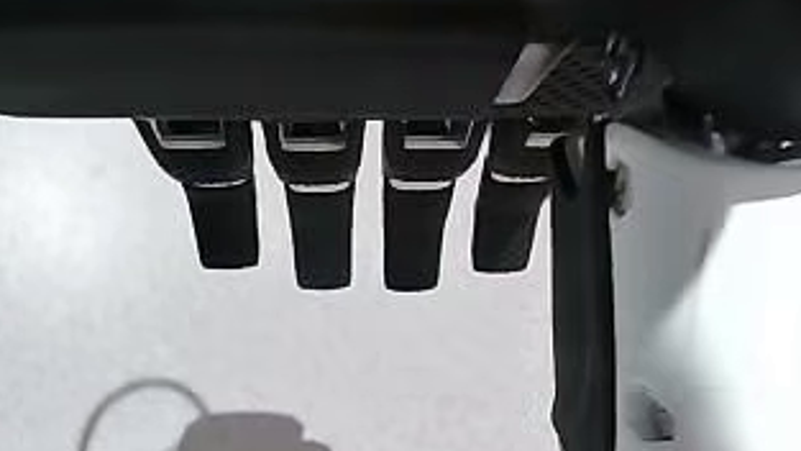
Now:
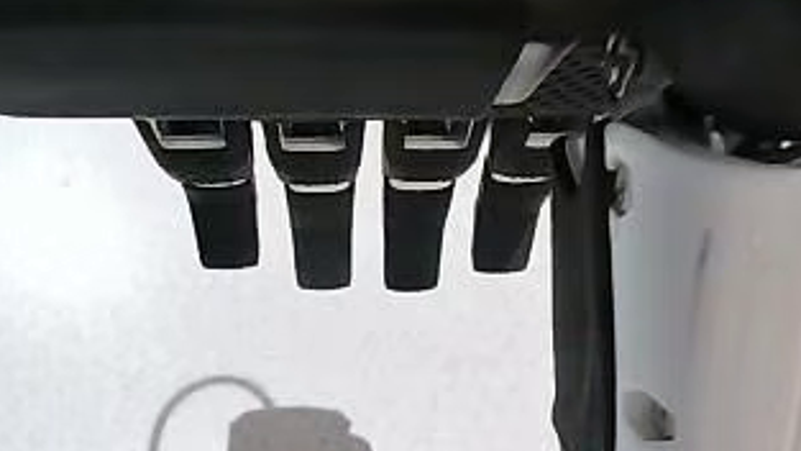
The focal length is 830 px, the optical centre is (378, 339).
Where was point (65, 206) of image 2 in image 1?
[90, 198]
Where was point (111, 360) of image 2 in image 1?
[115, 352]
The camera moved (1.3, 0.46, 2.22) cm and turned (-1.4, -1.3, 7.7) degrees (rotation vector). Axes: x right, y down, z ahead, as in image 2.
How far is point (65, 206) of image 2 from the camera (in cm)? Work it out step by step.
In image 1: (90, 198)
Lens distortion: small
Corrected for the turn = (90, 198) rotated by (1.4, 1.3, -7.7) degrees = (92, 217)
Parallax in x = 92 − 65 = 27 px
Pixels from centre = 92 − 378 = -286 px
Depth = (focal length × move right − pixels from centre × move ahead) ÷ parallax = (830 × 1.3 − (-286) × 2.22) ÷ 27 = (1079 − (-634.92)) ÷ 27 = 1713.92 ÷ 27 = 63.5 cm
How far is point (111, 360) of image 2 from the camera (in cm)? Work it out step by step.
In image 1: (115, 352)
Lens distortion: small
Corrected for the turn = (115, 352) rotated by (1.4, 1.3, -7.7) degrees = (138, 365)
Parallax in x = 138 − 111 = 27 px
Pixels from centre = 138 − 378 = -240 px
Depth = (focal length × move right − pixels from centre × move ahead) ÷ parallax = (830 × 1.3 − (-240) × 2.22) ÷ 27 = (1079 − (-532.8)) ÷ 27 = 1611.8 ÷ 27 = 59.7 cm
